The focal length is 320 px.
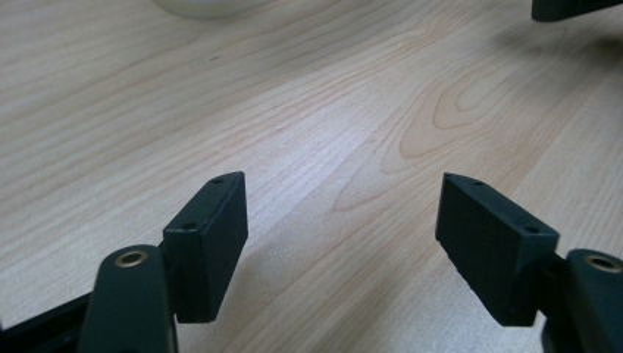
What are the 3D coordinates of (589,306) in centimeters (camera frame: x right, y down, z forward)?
(4.5, 2.1, 5.2)

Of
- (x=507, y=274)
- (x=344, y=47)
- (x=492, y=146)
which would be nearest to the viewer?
(x=507, y=274)

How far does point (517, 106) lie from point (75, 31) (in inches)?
9.86

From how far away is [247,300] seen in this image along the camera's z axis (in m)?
0.108

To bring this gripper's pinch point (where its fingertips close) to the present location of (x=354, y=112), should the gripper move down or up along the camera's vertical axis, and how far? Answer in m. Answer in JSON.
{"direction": "up", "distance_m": 0.040}

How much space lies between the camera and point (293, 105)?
16.1cm

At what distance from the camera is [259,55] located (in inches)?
7.07

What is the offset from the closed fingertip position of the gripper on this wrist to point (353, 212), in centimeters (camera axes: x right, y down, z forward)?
(0.7, 0.7, 1.8)

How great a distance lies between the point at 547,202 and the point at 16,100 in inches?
9.65

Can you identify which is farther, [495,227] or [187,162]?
[187,162]

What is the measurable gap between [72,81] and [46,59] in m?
0.022

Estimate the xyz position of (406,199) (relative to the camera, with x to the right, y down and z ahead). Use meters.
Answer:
(0.041, 0.010, 0.138)

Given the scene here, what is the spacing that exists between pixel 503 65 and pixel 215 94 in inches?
7.10

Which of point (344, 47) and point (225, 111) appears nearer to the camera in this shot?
point (225, 111)

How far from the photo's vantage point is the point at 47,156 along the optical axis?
0.128 meters

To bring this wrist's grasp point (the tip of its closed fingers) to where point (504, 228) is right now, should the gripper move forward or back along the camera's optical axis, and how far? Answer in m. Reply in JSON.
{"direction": "back", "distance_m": 0.044}

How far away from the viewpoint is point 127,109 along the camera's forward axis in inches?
5.75

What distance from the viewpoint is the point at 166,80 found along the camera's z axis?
160 millimetres

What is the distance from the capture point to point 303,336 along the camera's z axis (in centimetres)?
10.4

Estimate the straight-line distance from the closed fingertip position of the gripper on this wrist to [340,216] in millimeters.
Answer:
18

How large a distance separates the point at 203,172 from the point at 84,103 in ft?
0.224

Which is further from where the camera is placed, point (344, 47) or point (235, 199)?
point (344, 47)

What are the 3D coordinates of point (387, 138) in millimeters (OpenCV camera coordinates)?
(37, -18, 156)

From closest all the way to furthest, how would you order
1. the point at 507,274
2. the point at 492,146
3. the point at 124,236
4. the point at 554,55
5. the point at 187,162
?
the point at 507,274 < the point at 124,236 < the point at 187,162 < the point at 492,146 < the point at 554,55

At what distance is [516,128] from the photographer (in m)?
0.172

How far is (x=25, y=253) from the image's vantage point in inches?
4.20

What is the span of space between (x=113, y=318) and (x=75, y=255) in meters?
0.077
